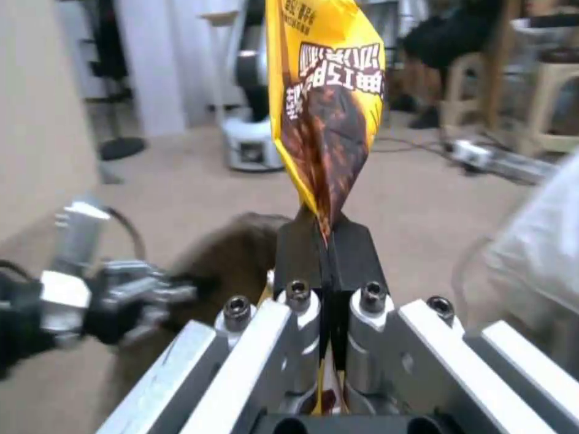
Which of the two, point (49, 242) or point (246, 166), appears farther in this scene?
point (246, 166)

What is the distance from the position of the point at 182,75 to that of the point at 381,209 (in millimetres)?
1848

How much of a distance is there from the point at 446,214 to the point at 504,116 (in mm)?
1453

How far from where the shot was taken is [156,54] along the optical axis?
2.231 metres

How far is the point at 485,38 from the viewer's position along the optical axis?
6.513 ft

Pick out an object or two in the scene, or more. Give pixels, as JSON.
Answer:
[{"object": "bin", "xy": [229, 254]}, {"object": "yellow wrapper", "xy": [325, 113]}]

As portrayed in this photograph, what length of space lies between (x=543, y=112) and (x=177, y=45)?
94.72 inches

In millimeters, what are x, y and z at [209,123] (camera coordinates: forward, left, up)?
(2626, 700, 616)

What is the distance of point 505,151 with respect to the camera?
1741 millimetres

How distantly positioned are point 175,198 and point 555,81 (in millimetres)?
1973

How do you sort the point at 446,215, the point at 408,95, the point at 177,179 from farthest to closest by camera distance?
the point at 408,95 > the point at 177,179 > the point at 446,215

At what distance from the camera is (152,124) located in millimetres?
2423

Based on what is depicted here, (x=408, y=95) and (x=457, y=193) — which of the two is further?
(x=408, y=95)

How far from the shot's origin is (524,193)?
1400 millimetres

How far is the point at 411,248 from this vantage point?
3.782ft

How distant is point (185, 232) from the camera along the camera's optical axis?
1.353m

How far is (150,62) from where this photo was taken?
2.249m

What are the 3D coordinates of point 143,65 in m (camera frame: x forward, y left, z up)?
(2.250, 1.096, 0.858)
